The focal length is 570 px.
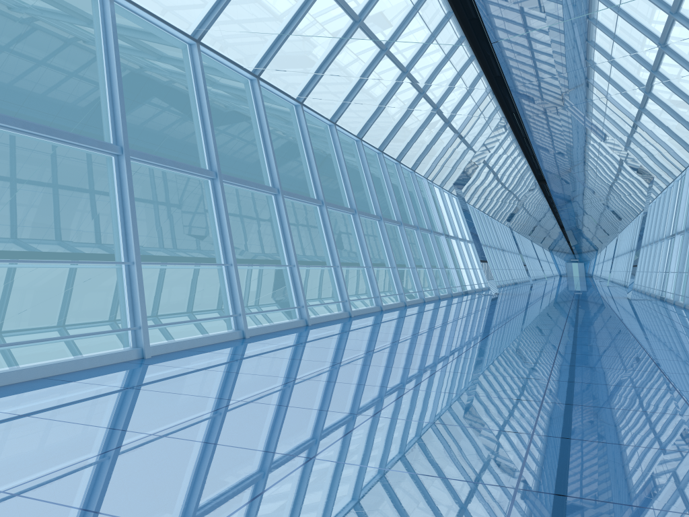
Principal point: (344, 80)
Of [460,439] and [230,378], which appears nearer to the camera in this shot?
[460,439]

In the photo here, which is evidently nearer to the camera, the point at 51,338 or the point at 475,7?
the point at 51,338

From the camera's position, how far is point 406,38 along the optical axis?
7234mm

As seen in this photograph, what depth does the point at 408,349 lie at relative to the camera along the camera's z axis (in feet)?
22.6

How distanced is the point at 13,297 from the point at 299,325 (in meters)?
48.6

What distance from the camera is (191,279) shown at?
40.0 m

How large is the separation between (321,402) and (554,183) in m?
16.0

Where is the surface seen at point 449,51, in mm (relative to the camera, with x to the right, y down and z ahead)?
(1369, -382, 7404)

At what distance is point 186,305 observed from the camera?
130 ft

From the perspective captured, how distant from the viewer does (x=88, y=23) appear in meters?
54.0

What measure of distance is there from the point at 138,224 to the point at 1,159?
1676cm

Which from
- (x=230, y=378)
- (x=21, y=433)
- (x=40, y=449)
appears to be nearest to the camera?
(x=40, y=449)

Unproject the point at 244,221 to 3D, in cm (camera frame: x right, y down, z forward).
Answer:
(-666, 935, 3799)

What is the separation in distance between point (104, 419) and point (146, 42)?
51.2 metres

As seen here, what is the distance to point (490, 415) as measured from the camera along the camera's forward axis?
384 cm

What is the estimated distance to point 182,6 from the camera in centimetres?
781

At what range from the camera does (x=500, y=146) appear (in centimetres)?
1322

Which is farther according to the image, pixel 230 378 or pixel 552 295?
pixel 552 295

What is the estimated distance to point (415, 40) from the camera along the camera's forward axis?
7.24 metres

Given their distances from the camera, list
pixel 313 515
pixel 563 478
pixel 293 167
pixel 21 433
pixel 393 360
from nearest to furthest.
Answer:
1. pixel 313 515
2. pixel 563 478
3. pixel 21 433
4. pixel 393 360
5. pixel 293 167

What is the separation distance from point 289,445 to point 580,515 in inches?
59.9

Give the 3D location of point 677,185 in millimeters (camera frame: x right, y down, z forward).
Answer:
(12080, 3794, 20682)

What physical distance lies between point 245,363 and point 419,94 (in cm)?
551
